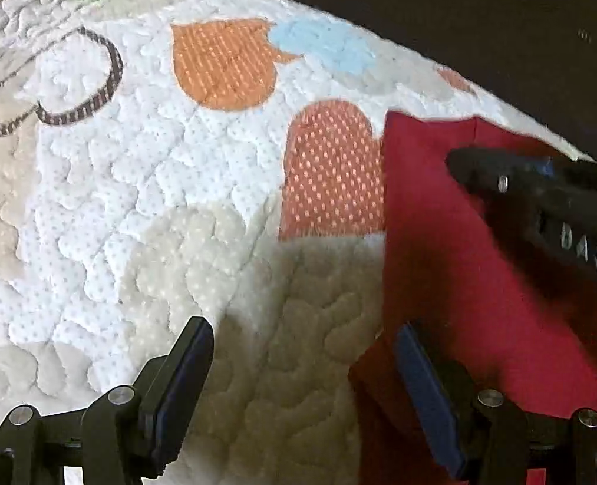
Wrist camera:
pixel of the dark red garment ... (461, 302)
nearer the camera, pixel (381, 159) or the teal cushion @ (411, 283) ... No teal cushion in this image.
pixel (514, 135) depth (from camera) ... 203 millimetres.
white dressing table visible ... No.
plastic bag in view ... No.
3D distance between the quilted heart-print mat @ (119, 220) and pixel (348, 221) ... 110 millimetres.
